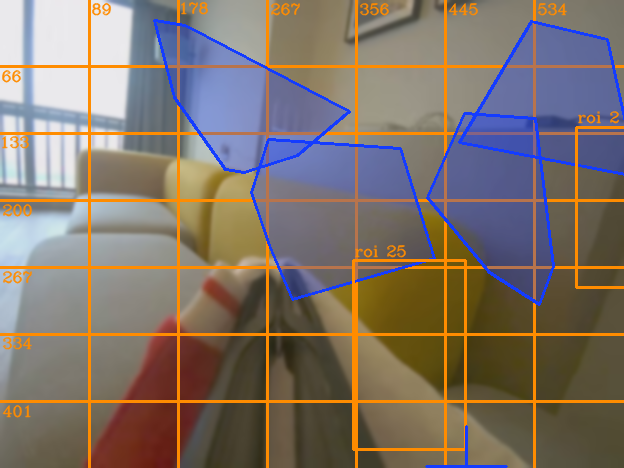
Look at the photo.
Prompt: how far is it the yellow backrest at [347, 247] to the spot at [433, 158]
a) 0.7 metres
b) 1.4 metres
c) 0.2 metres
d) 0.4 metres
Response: d

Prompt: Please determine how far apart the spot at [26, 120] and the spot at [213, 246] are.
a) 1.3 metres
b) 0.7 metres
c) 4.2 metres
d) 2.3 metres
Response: d

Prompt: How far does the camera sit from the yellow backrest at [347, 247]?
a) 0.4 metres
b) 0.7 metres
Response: b

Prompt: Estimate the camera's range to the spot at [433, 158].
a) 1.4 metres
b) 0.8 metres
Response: b

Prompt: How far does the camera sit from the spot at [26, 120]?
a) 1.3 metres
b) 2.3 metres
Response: b

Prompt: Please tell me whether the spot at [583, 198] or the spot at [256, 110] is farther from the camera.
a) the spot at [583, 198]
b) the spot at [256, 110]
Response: b

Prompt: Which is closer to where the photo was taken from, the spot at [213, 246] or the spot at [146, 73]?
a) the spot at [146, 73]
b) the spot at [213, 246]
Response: b

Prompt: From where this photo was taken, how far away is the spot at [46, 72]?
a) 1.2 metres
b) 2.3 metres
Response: b

